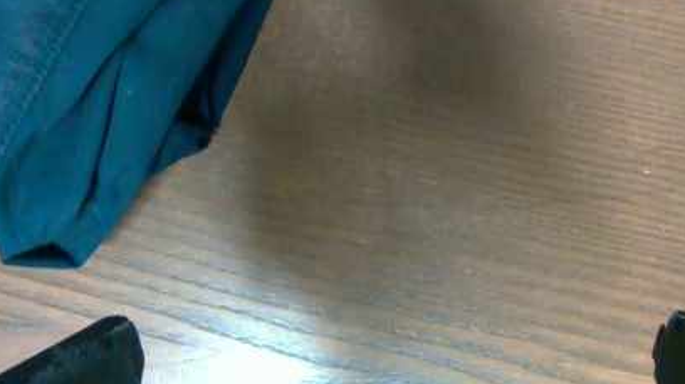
- Let me know the depth of the folded shorts at (44, 34).
(A) 82 millimeters
(B) 180 millimeters
- (B) 180 millimeters
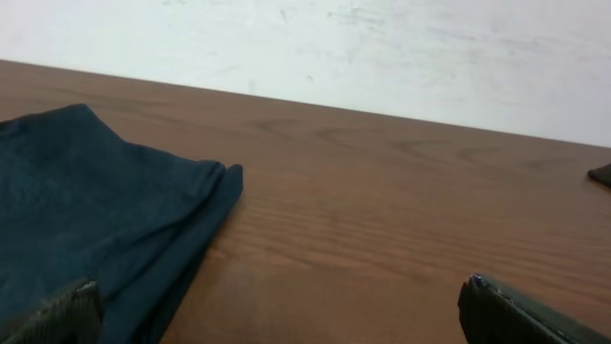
- Let me know the depth of the white wall at (374, 22).
(A) 538 millimeters
(B) 980 millimeters
- (A) 538 millimeters
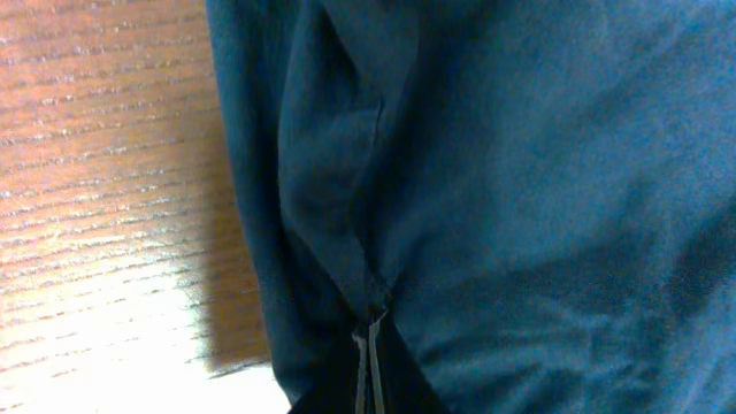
- Let me know the depth of the loose shorts at (518, 173).
(A) 219 millimeters
(B) 114 millimeters
(C) 60 millimeters
(D) 418 millimeters
- (B) 114 millimeters
